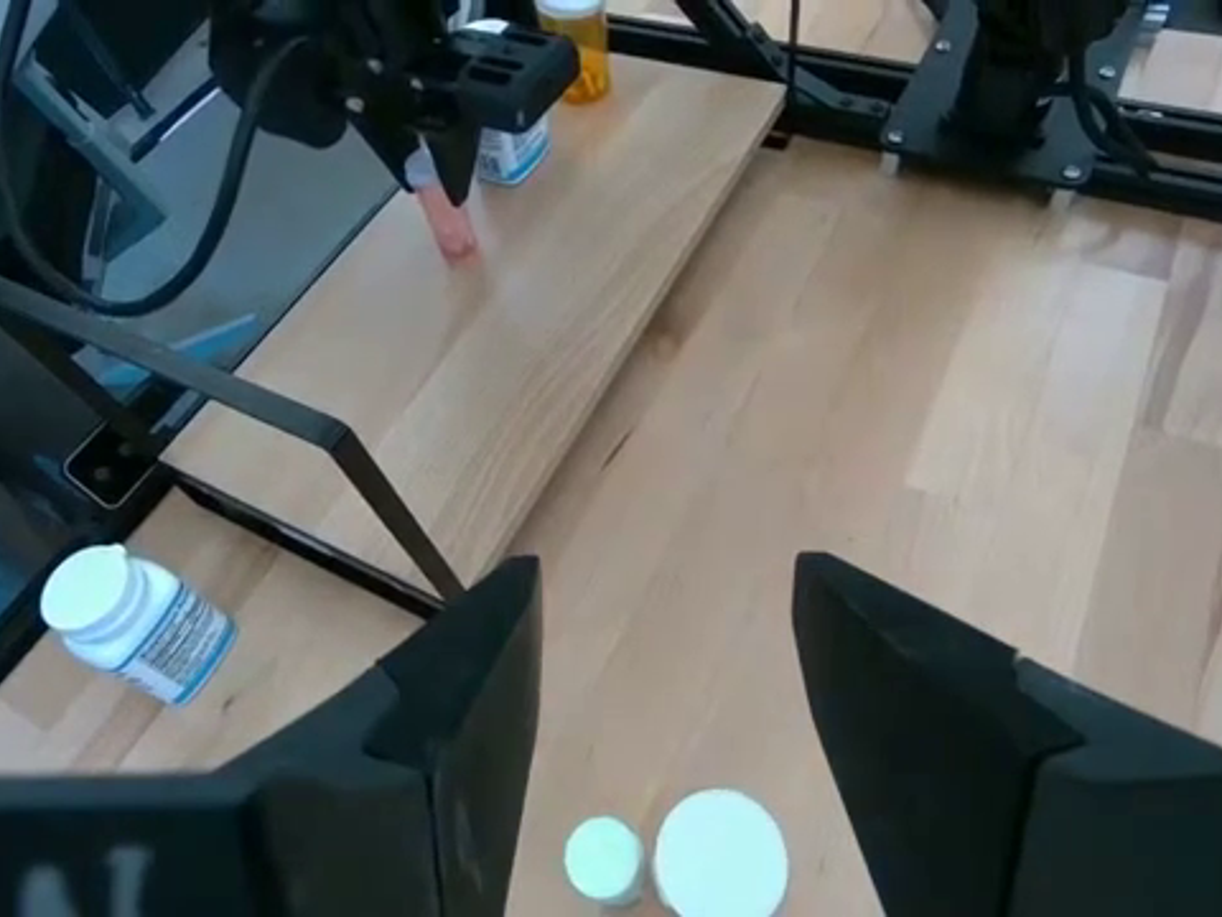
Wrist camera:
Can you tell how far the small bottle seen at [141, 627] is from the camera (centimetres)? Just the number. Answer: 36.3
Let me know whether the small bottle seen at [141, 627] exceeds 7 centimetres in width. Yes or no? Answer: no
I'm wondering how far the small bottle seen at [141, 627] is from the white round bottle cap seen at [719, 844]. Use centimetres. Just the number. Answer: 26.5
